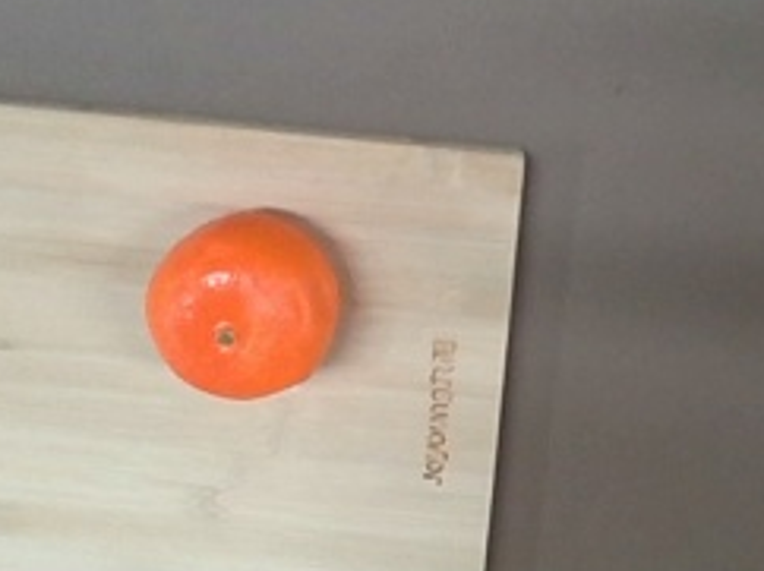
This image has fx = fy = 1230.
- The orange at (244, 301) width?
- about 76 millimeters
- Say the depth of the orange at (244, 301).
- about 470 millimeters
